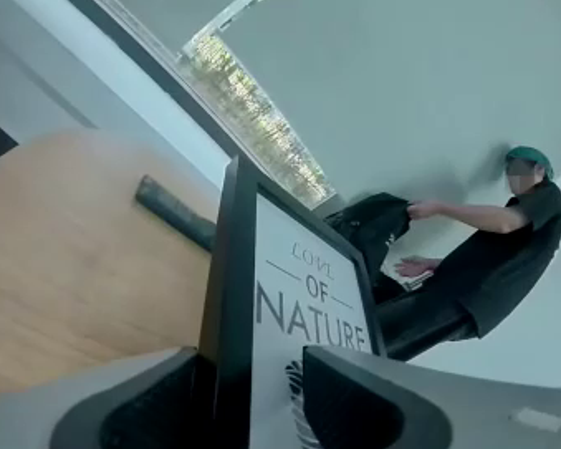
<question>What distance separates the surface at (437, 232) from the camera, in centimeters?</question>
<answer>116.2 centimeters</answer>
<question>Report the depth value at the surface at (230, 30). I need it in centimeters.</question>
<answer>57.1 centimeters</answer>
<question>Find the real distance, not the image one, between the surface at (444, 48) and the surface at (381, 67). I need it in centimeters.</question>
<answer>26.2 centimeters</answer>
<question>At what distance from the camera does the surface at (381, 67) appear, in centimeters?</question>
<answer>69.9 centimeters</answer>
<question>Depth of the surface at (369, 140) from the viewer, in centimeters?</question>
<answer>83.6 centimeters</answer>
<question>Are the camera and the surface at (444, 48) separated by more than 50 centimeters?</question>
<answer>Yes</answer>
